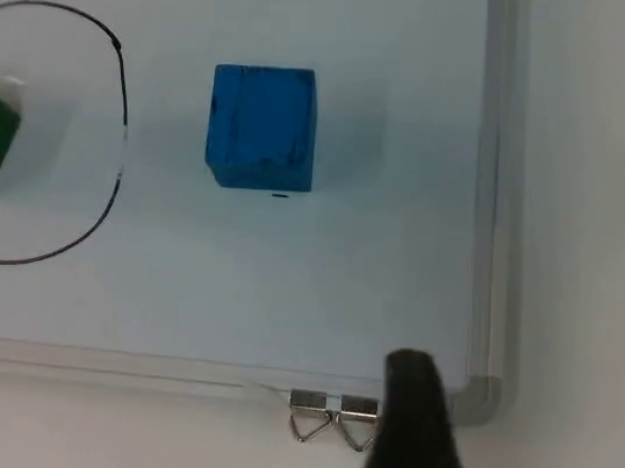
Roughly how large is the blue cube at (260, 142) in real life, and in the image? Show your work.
True size ~ 6.4 cm
Endpoints: (257, 188), (265, 68)
Apparent size = sqrt((265 - 257)**2 + (188 - 68)**2) = 120 px
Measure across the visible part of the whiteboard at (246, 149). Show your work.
True size ~ 25.8 cm
Endpoints: (12, 149), (476, 149)
Apparent size = 476 - 12 = 464 px
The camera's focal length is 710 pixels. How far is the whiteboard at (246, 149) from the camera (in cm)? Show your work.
Depth = focal length * true size / apparent size = 710 * 25.8 / 464 = 39.5 cm
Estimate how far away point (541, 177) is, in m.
0.386
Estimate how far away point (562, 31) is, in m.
0.410
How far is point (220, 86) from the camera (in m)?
0.347
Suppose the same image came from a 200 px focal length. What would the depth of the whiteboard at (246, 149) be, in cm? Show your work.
Depth = focal length * true size / apparent size = 200 * 25.8 / 464 = 11.1 cm
